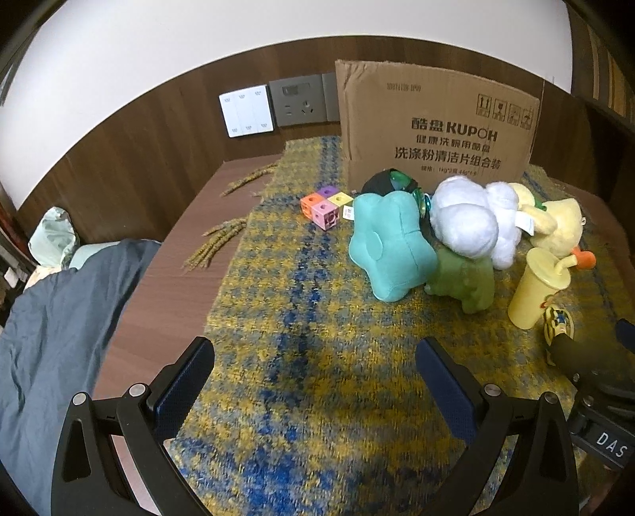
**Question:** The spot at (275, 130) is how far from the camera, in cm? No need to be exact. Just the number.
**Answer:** 38

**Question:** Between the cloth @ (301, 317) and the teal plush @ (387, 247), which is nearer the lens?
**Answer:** teal plush

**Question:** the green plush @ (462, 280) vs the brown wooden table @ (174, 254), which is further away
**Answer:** brown wooden table

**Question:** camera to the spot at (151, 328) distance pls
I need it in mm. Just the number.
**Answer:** 201

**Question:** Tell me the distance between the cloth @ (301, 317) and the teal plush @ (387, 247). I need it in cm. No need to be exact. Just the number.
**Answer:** 8

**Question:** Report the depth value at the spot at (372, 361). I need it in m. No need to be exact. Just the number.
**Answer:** 0.15

